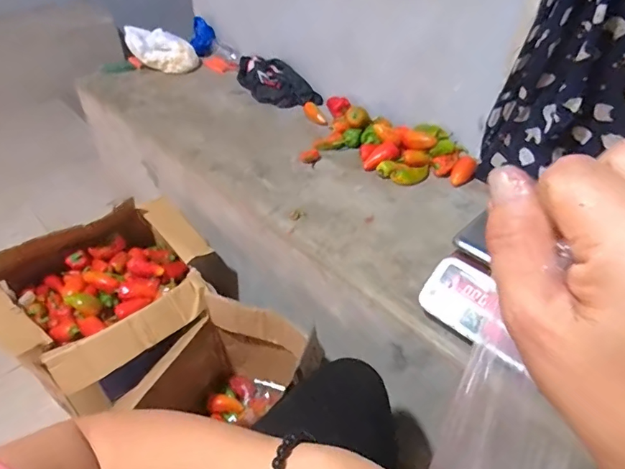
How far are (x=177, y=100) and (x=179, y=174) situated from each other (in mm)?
318

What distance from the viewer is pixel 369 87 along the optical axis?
114.9cm

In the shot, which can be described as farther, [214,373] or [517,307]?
[214,373]

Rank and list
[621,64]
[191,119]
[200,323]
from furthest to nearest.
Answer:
1. [191,119]
2. [200,323]
3. [621,64]

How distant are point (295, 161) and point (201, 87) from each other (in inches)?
18.85

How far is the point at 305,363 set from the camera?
0.748m

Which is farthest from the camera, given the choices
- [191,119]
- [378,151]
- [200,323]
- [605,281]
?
[191,119]

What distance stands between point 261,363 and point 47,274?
53.4 cm

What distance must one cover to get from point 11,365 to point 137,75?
899 mm

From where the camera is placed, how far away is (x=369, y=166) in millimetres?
1004

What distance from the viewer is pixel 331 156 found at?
41.34 inches

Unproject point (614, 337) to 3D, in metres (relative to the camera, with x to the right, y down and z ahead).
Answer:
(0.087, 0.030, 0.134)

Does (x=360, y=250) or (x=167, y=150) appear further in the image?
(x=167, y=150)

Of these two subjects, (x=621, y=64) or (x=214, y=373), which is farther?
(x=214, y=373)

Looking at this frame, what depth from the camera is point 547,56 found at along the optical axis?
724mm

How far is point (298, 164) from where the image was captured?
3.359 ft

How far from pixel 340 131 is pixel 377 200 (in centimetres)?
23.6

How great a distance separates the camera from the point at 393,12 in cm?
100.4

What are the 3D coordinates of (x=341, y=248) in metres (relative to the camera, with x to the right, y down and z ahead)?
(0.052, 0.025, 0.828)

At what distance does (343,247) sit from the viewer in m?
0.830

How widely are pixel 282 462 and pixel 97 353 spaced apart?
693mm

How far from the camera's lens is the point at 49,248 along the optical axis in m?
0.982

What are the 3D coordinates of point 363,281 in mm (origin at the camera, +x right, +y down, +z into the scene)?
(87, 81, 779)
